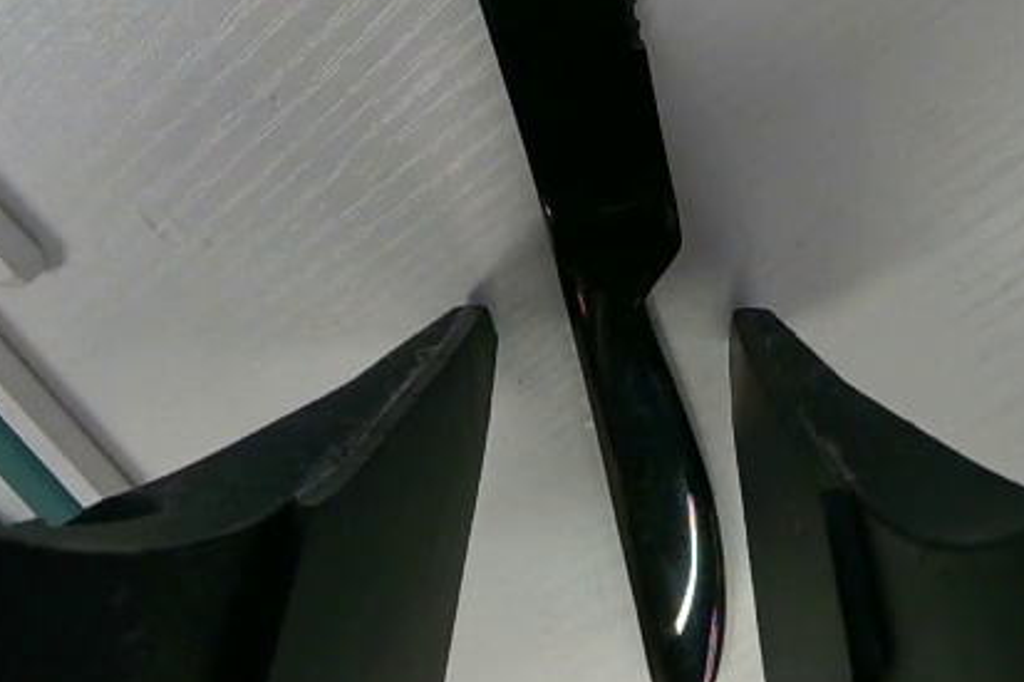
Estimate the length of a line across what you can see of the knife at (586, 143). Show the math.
Actual span ≈ 1.8 cm
Endpoints: (530, 158), (657, 125)
Span in pixels = √((657 − 530)² + (158 − 125)²) = 131 px
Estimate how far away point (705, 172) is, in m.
0.14
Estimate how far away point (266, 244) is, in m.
0.14
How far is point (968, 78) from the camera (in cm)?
13.4
